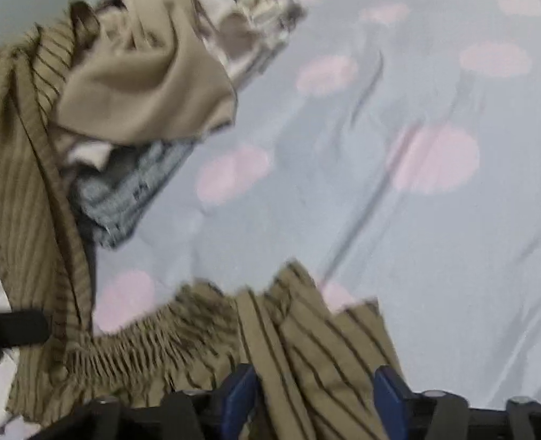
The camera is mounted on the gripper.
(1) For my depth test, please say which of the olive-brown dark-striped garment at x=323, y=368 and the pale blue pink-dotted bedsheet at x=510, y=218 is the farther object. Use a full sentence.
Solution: Measured from the camera, the farther of the olive-brown dark-striped garment at x=323, y=368 and the pale blue pink-dotted bedsheet at x=510, y=218 is the pale blue pink-dotted bedsheet.
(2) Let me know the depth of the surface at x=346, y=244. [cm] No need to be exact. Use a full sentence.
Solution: From the viewpoint of this photo, the surface at x=346, y=244 is 24 centimetres away.
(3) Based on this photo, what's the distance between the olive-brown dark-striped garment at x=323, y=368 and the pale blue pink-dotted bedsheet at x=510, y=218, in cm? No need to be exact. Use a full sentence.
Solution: The olive-brown dark-striped garment at x=323, y=368 and the pale blue pink-dotted bedsheet at x=510, y=218 are 14 centimetres apart.
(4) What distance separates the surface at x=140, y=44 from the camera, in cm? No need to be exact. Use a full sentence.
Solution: The surface at x=140, y=44 is at a depth of 37 centimetres.
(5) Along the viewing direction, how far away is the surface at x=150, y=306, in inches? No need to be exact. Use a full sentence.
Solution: From where the picture was taken, the surface at x=150, y=306 is about 11 inches away.
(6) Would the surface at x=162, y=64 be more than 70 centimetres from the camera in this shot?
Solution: No
